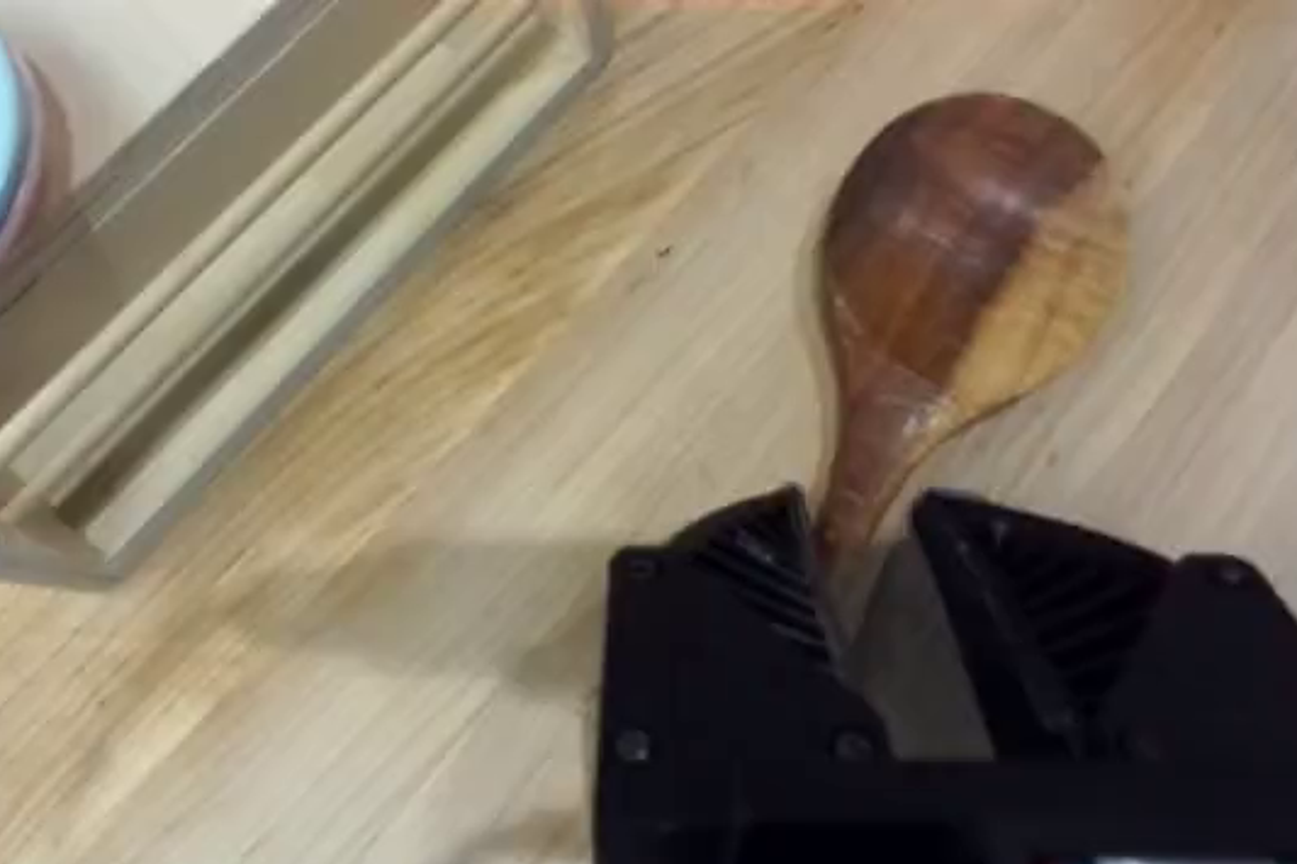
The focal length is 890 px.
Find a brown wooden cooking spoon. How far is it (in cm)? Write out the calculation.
Position in the image: (974, 242)
Edges: (831, 209), (1004, 404)
Size in the image = sqrt((1004 - 831)^2 + (404 - 209)^2) = 261 px
Physical size ≈ 6.2 cm
Depth = focal length * physical size / size in the image = 890 * 6.2 / 261 = 21.1 cm
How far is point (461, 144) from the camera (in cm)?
21.7
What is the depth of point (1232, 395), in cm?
21.5
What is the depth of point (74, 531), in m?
0.191
